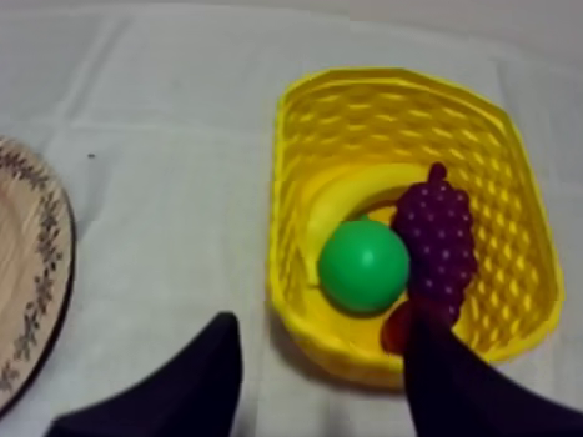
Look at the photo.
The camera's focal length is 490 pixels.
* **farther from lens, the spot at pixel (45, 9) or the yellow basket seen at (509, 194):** The spot at pixel (45, 9).
